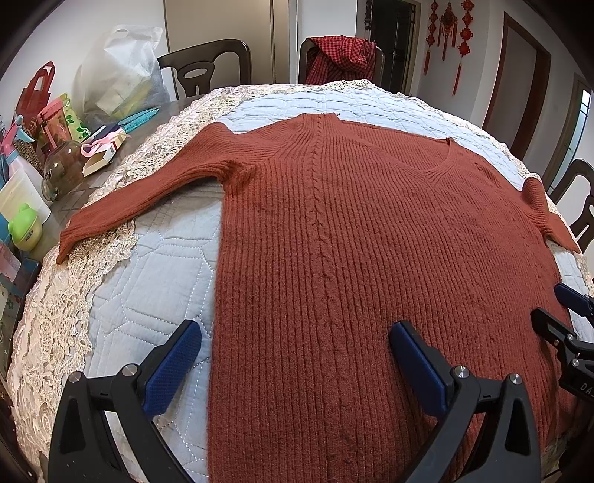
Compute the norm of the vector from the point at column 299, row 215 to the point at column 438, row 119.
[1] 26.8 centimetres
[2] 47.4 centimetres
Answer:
[2] 47.4 centimetres
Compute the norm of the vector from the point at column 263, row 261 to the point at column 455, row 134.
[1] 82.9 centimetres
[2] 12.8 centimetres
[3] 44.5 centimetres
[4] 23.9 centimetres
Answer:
[3] 44.5 centimetres
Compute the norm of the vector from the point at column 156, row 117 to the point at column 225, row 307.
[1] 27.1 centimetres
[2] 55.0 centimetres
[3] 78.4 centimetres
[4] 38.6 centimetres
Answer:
[2] 55.0 centimetres
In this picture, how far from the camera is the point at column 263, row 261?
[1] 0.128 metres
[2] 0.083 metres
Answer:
[1] 0.128 metres
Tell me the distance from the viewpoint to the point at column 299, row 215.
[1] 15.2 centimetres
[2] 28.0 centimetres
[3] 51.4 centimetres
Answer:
[1] 15.2 centimetres
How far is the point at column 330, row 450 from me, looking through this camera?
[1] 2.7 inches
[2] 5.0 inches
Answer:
[1] 2.7 inches
